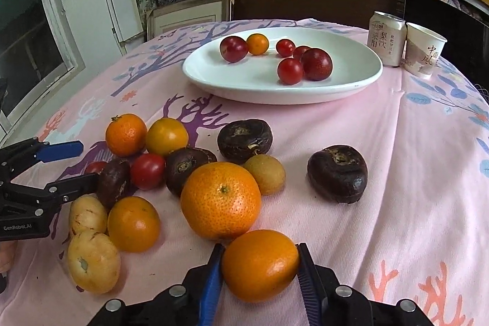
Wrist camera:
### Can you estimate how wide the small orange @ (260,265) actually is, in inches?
1.5 inches.

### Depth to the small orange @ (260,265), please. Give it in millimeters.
95 millimeters.

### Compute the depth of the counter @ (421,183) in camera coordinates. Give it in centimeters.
14.2 centimeters.

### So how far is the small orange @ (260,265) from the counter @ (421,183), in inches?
5.6 inches.

